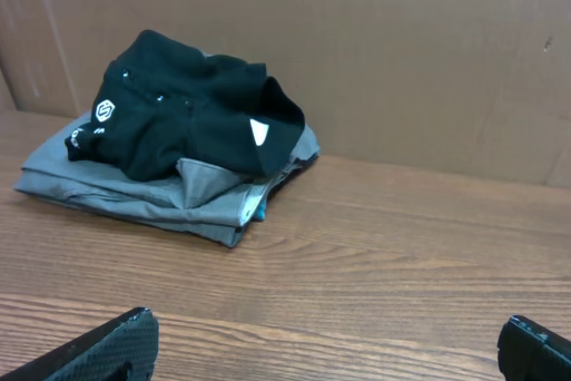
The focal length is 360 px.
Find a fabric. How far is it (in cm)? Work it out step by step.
Location: (193, 106)
Opposite edges: (99, 92), (291, 149)
Size in pixels = sqrt((291 - 99)^2 + (149 - 92)^2) = 200 px
Real size ≈ 21.9 cm
Depth = focal length * real size / size in pixels = 360 * 21.9 / 200 = 39.4 cm
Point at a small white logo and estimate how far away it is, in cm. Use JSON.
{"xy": [104, 109], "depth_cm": 38.4}
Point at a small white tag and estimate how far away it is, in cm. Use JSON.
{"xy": [259, 128], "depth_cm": 43.3}
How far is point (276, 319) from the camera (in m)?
0.31
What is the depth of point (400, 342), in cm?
30.3
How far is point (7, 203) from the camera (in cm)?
39.0
